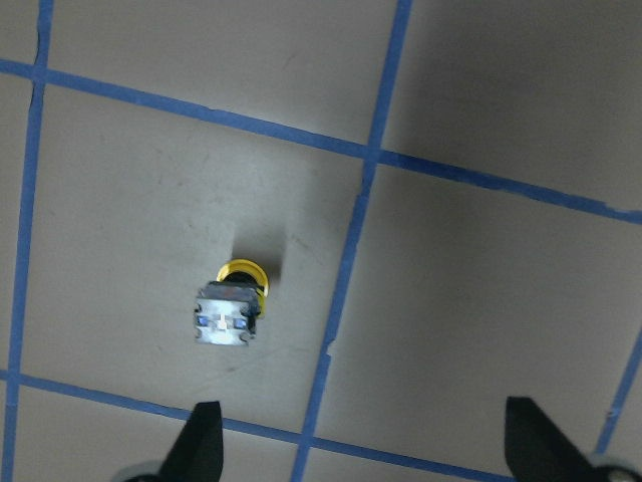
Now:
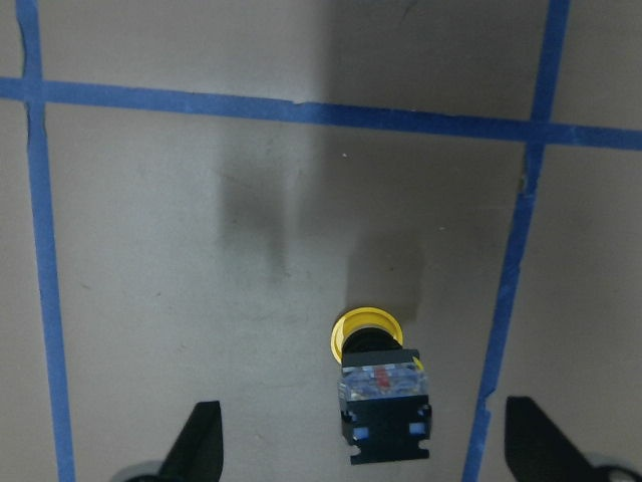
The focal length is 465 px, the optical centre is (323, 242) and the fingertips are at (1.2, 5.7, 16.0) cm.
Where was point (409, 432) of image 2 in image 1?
[236, 326]
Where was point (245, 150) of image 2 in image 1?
[172, 135]
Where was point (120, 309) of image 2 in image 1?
[73, 233]
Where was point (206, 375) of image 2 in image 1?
[126, 293]
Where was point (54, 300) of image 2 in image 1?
[29, 219]
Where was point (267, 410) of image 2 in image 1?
[166, 328]
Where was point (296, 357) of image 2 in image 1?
[191, 290]
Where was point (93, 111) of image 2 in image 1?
[76, 94]
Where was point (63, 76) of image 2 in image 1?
[61, 68]
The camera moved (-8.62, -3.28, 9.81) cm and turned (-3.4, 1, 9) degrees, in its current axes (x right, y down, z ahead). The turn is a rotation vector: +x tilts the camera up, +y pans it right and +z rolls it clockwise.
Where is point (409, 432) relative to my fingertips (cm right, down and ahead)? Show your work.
Match in image 1: (236, 326)
Lens distortion: small
Without the rotation = (236, 326) rotated by (3.4, -1, -9) degrees = (240, 311)
Disparity in x = 240 − 409 = -169 px
Pixels from centre = 240 − 323 = -83 px
Depth = (focal length × move right − pixels from centre × move ahead) / disparity = (465 × (-8.62) − (-83) × 9.81) / (-169) = (-4008.3 − (-814.23)) / (-169) = -3194.07 / (-169) = 18.9 cm
Right of the camera = (x − centre x) × depth / focal length = (409 − 323) × 18.9 / 465 = 3.5 cm
Down from the camera = (y − centre y) × depth / focal length = (432 − 242) × 18.9 / 465 = 7.7 cm
From the fingertips = (right, down, depth) − fingertips = (3.5, 7.7, 18.9) − (1.2, 5.7, 16.0) = (2.3, 2.0, 2.9) cm
Between the fingers? no
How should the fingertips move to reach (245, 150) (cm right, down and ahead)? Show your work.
Match in image 1: (172, 135)
Lens distortion: small
Without the rotation = (172, 135) rotated by (3.4, -1, -9) degrees = (143, 131)
Disparity in x = 143 − 245 = -102 px
Pixels from centre = 143 − 323 = -180 px
Depth = (focal length × move right − pixels from centre × move ahead) / disparity = (465 × (-8.62) − (-180) × 9.81) / (-102) = (-4008.3 − (-1765.8)) / (-102) = -2242.5 / (-102) = 22.0 cm
Right of the camera = (x − centre x) × depth / focal length = (245 − 323) × 22.0 / 465 = -3.7 cm
Down from the camera = (y − centre y) × depth / focal length = (150 − 242) × 22.0 / 465 = -4.4 cm
From the fingertips = (right, down, depth) − fingertips = (-3.7, -4.4, 22.0) − (1.2, 5.7, 16.0) = (-4.9, -10.1, 6.0) cm
Between the fingers? no
